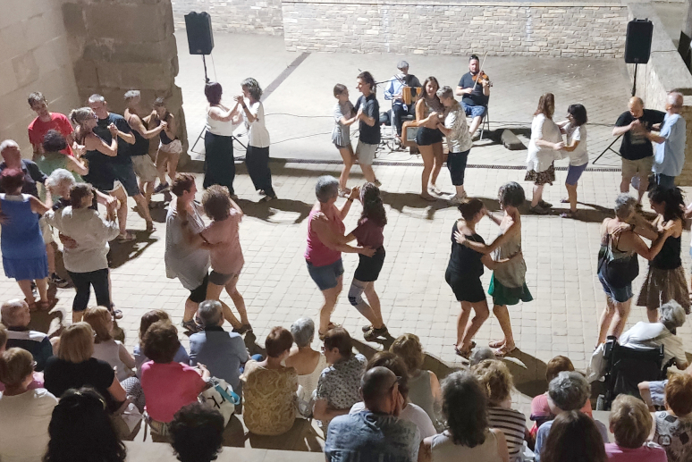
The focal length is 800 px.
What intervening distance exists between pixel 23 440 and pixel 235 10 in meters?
15.2

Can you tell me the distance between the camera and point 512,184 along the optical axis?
6259 mm

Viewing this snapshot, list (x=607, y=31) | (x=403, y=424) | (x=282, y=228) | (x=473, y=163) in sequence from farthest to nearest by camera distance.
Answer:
1. (x=607, y=31)
2. (x=473, y=163)
3. (x=282, y=228)
4. (x=403, y=424)

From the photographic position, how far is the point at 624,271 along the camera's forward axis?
6175 millimetres

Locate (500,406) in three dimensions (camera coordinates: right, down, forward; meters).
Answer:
(0.83, 0.94, 4.32)

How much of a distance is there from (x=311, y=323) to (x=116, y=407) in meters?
1.35

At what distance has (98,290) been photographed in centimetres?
694

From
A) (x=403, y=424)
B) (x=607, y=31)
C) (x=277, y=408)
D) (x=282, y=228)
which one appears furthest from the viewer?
(x=607, y=31)

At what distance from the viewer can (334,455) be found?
3.73 meters

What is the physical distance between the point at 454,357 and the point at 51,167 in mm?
4285

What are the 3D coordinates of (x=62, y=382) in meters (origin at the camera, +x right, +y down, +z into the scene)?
(-1.67, 0.89, 4.67)

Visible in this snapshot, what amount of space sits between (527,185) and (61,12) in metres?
6.46

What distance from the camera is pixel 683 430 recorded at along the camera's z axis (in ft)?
14.0

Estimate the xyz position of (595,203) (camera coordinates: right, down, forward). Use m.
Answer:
(2.96, -0.33, 9.48)

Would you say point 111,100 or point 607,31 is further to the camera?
point 607,31

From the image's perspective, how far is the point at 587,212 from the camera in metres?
9.27

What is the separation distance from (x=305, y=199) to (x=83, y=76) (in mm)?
3553

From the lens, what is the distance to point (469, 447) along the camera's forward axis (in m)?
3.58

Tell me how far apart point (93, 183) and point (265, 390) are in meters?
4.32

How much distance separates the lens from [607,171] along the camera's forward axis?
10372 mm

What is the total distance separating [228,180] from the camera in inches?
370

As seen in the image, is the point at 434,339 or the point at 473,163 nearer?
the point at 434,339

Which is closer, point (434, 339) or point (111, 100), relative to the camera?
point (434, 339)
